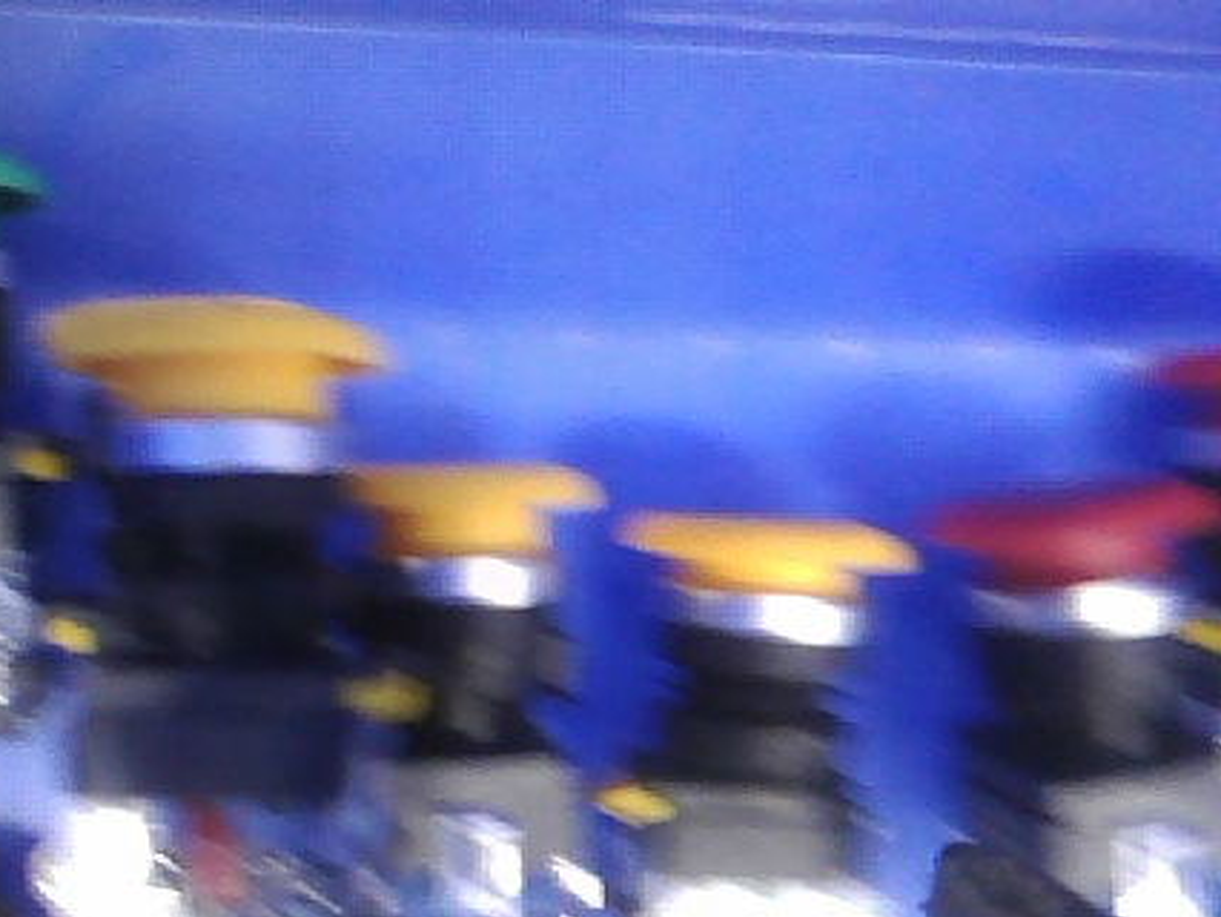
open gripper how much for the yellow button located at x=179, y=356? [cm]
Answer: 1.3 centimeters
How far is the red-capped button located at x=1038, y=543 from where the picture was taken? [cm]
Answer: 19.6 centimeters
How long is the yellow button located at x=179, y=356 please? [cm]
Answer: 3.9 centimeters
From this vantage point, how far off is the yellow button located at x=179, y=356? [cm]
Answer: 16.0 centimeters
